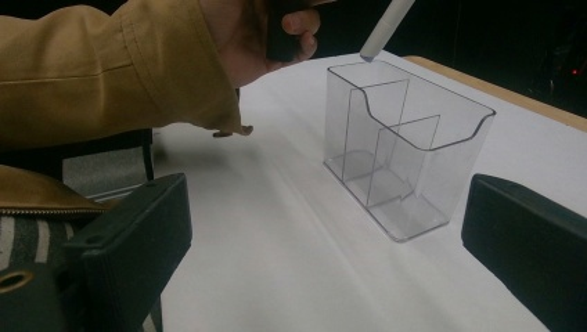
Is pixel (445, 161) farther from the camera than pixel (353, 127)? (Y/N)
N
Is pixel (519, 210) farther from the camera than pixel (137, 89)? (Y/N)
N
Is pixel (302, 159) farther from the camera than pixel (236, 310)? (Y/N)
Y
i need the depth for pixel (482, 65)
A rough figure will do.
67 inches
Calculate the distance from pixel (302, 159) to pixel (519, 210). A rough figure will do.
10 inches
